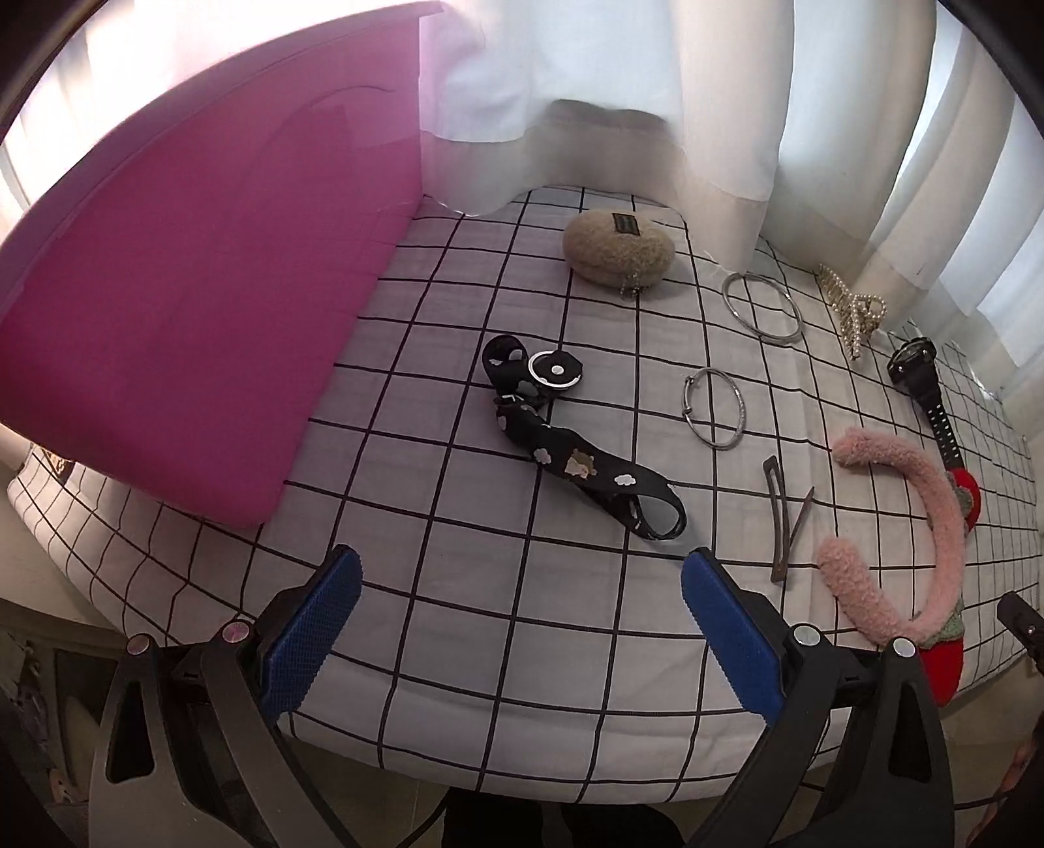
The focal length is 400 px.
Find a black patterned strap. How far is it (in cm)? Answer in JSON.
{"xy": [618, 484], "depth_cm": 17.5}
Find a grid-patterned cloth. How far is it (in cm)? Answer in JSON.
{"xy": [520, 646], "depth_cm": 16.2}
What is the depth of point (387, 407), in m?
0.215
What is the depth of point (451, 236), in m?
0.282
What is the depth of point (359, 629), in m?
0.161
